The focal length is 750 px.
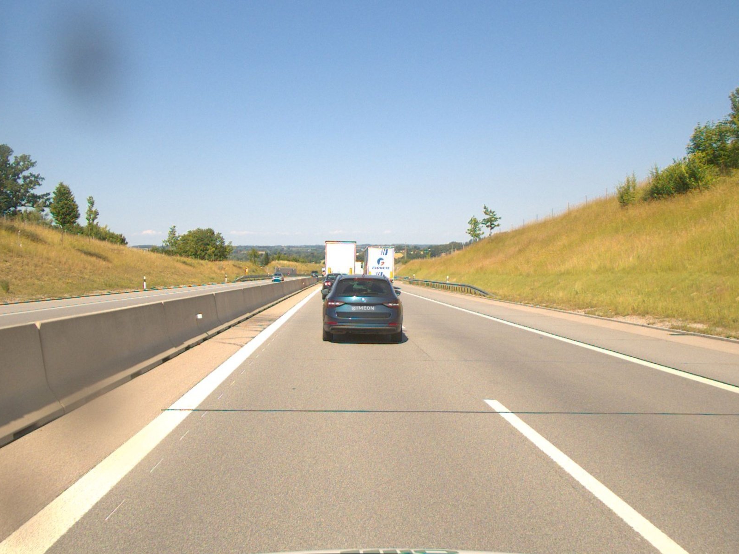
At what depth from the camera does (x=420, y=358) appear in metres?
13.4

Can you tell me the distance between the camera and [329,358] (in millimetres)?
13190

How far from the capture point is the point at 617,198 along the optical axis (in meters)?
55.4

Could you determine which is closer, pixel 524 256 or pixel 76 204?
pixel 524 256

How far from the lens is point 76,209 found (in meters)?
66.7

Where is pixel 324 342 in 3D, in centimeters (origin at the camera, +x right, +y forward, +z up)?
(-93, 1529, -129)

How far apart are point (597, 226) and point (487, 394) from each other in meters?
45.5

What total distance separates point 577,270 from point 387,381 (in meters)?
34.3

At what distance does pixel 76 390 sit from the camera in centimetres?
876

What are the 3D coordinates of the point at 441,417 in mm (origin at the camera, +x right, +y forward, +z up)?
(770, 7963, -1425)

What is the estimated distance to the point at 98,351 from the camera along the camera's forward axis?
10.0 meters

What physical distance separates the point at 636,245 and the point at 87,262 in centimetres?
4718

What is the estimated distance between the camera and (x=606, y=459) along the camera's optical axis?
6.25 meters

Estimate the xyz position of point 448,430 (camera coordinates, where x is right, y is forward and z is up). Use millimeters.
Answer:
(765, 7273, -1429)

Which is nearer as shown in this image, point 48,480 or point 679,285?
point 48,480

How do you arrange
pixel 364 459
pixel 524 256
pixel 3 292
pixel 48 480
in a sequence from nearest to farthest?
pixel 48 480 < pixel 364 459 < pixel 3 292 < pixel 524 256

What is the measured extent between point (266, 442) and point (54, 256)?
189 feet

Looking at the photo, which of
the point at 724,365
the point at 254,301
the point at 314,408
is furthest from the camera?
the point at 254,301

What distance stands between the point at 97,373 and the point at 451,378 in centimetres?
489

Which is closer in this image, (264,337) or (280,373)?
(280,373)

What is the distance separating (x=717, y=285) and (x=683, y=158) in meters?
27.5

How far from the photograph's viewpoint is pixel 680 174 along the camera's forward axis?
151 ft

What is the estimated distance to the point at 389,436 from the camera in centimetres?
702
